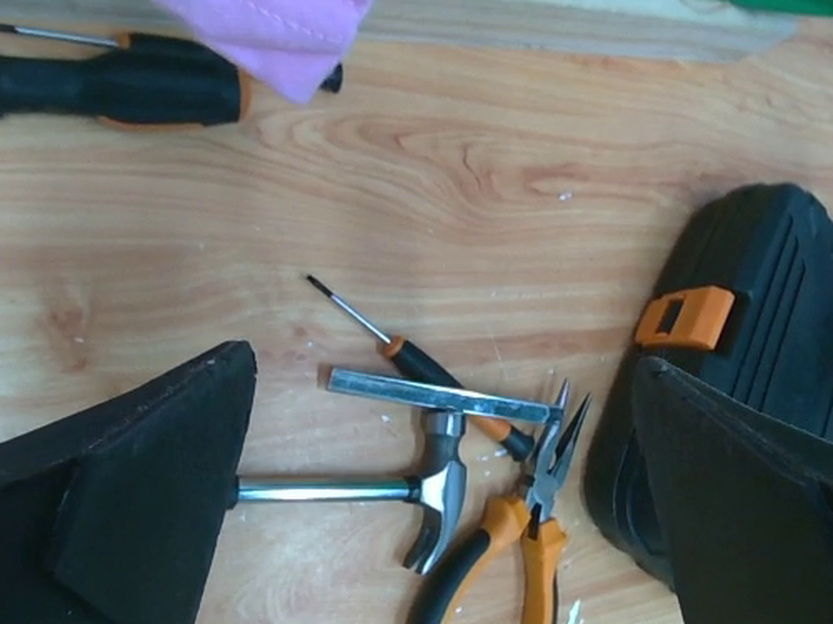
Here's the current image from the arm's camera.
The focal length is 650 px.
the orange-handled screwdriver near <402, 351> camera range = 30.6 cm.
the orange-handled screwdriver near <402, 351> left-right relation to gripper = Left.
